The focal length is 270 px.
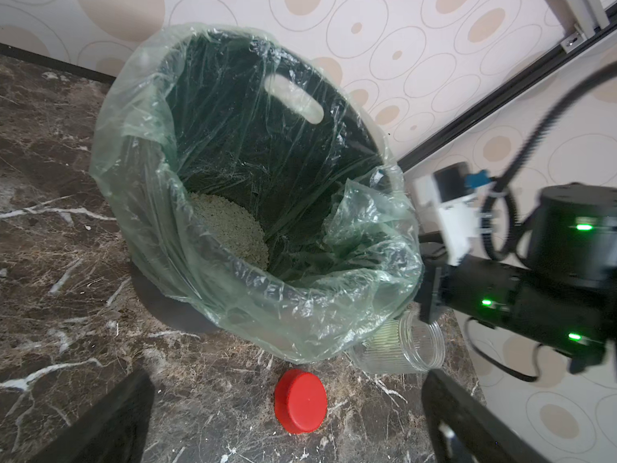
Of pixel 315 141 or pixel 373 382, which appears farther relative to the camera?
pixel 373 382

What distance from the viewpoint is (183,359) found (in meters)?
0.315

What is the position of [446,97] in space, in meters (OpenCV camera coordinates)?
(0.328, -0.302, 0.683)

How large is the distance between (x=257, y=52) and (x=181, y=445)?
372 mm

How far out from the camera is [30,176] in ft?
0.938

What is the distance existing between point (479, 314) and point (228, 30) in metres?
0.309

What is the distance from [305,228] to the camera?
32.7 centimetres

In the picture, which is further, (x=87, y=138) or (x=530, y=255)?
(x=87, y=138)

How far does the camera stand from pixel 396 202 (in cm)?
21.9

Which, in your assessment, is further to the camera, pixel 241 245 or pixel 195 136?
pixel 241 245

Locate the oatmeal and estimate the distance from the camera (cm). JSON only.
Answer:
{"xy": [229, 228], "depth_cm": 36.5}

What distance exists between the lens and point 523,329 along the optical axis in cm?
24.7

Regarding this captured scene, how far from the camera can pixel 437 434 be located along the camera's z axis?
8.7cm

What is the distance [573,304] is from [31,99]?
0.601m

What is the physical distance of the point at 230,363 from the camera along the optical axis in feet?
1.135

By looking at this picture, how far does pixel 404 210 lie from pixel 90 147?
1.286 ft

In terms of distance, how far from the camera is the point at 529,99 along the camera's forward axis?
0.670m

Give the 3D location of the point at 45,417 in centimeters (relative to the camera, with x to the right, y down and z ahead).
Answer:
(-24.4, 16.1, 23.1)
